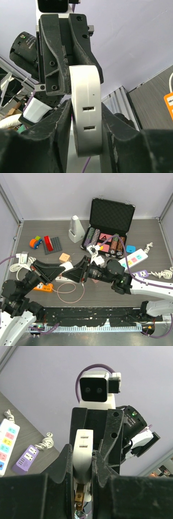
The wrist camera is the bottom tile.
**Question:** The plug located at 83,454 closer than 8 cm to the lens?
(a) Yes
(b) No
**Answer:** (b) No

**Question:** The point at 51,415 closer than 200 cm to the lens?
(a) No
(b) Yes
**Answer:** (b) Yes

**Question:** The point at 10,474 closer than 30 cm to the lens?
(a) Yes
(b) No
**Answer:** (b) No

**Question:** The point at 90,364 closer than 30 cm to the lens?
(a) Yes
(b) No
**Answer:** (b) No

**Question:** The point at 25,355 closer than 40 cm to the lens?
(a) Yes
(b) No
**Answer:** (b) No

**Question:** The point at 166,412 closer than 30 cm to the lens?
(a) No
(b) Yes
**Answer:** (a) No

